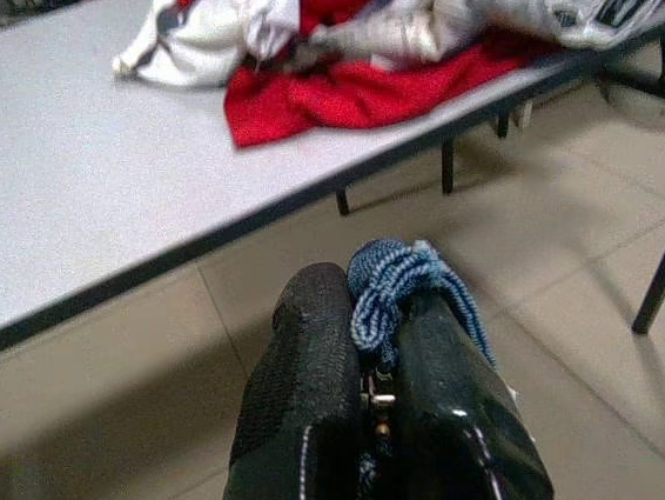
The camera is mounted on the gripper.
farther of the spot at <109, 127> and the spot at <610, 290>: the spot at <610, 290>
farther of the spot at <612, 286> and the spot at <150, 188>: the spot at <612, 286>
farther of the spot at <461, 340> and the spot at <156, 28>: the spot at <156, 28>
